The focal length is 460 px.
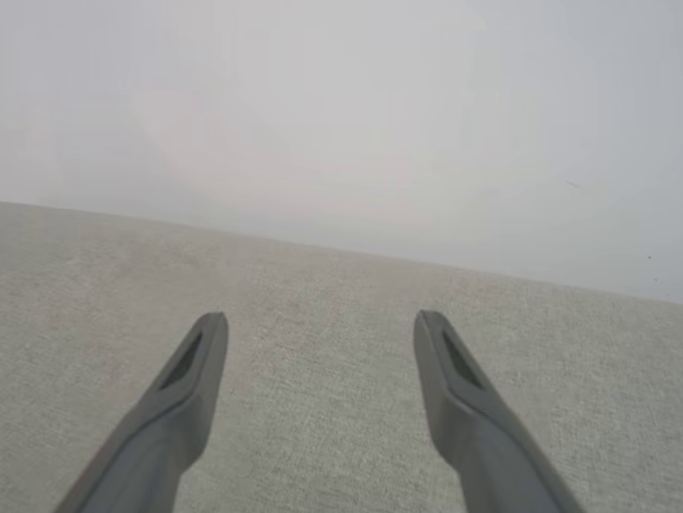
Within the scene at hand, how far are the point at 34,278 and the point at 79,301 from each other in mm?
59

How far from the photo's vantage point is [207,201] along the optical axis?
1.851ft

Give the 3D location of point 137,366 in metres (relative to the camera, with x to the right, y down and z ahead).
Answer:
(-0.113, 0.061, 0.251)

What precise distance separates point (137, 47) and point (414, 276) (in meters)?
0.395

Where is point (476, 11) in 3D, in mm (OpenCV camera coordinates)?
(111, -202, 382)

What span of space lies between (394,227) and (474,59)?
183 millimetres

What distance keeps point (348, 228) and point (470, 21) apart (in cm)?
23.8

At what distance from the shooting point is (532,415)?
230 mm

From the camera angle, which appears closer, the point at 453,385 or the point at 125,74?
the point at 453,385

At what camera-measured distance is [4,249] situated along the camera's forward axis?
366mm

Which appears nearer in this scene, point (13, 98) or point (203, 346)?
point (203, 346)

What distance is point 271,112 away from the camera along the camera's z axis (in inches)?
18.86

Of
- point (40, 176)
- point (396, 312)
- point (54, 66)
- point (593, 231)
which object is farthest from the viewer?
point (40, 176)

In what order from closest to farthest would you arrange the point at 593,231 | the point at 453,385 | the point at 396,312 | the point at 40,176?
the point at 453,385 → the point at 396,312 → the point at 593,231 → the point at 40,176

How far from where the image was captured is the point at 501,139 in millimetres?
430

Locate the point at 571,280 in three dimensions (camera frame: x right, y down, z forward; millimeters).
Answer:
(231, 24, 479)

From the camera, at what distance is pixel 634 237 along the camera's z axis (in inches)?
17.42

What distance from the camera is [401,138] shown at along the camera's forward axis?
0.455m

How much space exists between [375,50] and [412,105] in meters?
0.060

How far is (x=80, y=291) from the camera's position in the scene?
310 millimetres

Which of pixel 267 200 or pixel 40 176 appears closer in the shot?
pixel 267 200

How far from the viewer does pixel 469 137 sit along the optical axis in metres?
0.436

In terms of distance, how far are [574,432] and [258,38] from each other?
0.414m
